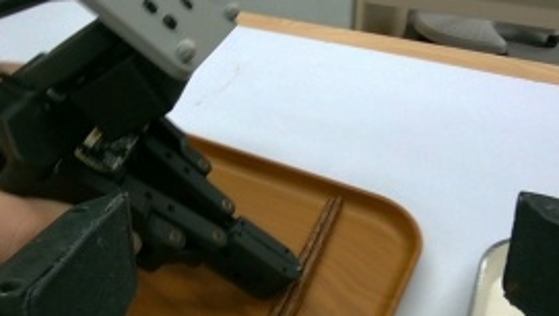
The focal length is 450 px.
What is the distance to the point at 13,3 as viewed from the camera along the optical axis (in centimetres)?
17.0

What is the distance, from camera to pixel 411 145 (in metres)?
0.318

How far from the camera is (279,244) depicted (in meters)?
0.209

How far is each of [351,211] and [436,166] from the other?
0.077 m

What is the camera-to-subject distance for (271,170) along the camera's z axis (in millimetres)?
286

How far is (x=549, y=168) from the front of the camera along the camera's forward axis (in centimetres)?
29.0

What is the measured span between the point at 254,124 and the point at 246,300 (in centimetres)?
16.5

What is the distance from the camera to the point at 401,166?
299mm

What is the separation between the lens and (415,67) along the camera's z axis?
16.61 inches

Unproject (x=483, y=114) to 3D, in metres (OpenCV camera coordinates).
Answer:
(0.159, -0.033, 0.349)

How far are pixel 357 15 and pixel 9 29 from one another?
46.59 inches

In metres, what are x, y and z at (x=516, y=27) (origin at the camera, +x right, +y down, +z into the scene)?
(0.997, -0.544, 1.900)

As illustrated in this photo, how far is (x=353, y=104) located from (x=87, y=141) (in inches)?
9.78

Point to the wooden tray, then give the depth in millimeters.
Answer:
(382, 238), 241 millimeters

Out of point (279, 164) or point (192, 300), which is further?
point (279, 164)

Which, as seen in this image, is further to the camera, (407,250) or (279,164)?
(279,164)

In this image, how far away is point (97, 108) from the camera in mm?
149

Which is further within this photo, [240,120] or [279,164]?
[240,120]
